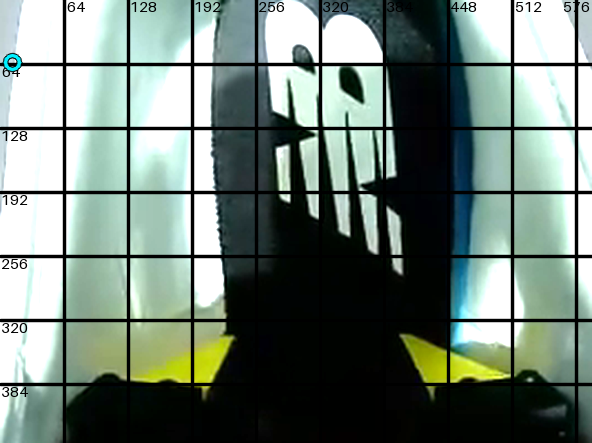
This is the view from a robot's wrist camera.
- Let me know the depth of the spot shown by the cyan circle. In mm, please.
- approx. 151 millimetres
